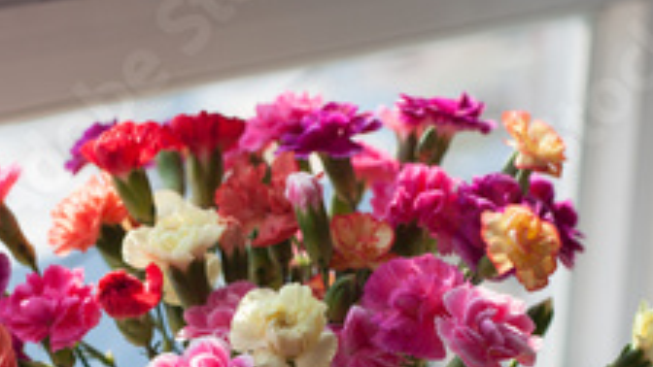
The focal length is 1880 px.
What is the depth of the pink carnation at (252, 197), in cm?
102.7
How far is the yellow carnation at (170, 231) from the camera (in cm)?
98.1
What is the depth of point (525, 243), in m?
0.985
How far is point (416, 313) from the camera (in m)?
0.958
